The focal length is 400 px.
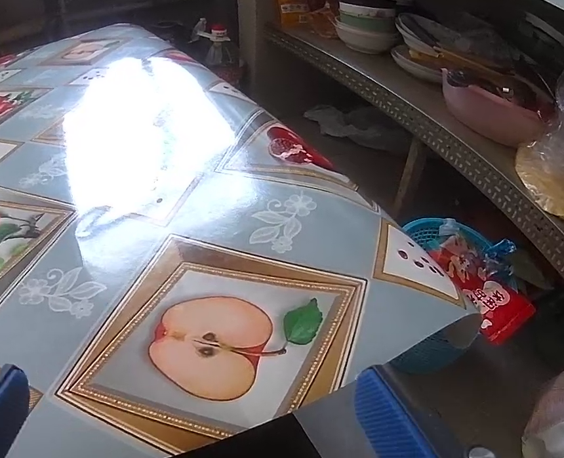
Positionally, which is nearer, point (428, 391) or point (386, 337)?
point (386, 337)

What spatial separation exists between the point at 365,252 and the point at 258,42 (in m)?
1.062

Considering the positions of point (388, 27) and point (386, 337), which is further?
point (388, 27)

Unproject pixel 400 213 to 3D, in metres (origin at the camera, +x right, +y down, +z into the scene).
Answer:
(0.282, -0.039, 0.926)

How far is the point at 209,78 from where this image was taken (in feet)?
1.543

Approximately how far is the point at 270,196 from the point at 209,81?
0.777ft

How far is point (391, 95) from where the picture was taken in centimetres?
78.6

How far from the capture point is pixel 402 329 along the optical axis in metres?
0.220

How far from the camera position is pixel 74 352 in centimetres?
19.1

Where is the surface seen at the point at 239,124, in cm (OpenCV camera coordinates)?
(-3.7, -10.0, 37.5)

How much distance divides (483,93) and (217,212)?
566 millimetres

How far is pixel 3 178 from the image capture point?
0.301 meters

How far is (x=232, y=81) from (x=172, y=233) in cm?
104.9

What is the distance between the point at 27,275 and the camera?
0.740 ft

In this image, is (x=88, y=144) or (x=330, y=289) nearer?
(x=330, y=289)

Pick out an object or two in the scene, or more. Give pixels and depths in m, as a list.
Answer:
- red bag (490, 295): 0.604 m
- fruit-pattern tablecloth (30, 238): 0.250 m

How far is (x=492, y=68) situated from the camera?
70.3 cm

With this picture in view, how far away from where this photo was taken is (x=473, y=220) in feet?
3.394
